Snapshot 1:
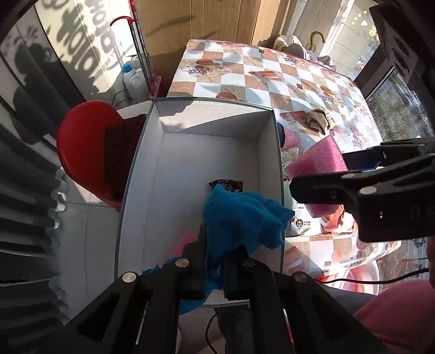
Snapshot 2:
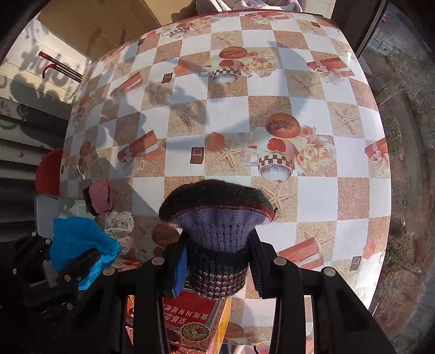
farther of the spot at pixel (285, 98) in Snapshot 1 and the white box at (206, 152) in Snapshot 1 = spot at pixel (285, 98) in Snapshot 1
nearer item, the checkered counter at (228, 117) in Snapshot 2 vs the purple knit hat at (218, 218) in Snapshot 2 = purple knit hat
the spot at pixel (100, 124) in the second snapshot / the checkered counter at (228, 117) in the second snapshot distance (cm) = 29.4
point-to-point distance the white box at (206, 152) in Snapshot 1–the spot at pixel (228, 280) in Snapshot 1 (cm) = 27.9
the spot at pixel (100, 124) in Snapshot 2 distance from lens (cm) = 29.5
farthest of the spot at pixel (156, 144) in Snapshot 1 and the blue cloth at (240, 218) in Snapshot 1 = spot at pixel (156, 144) in Snapshot 1
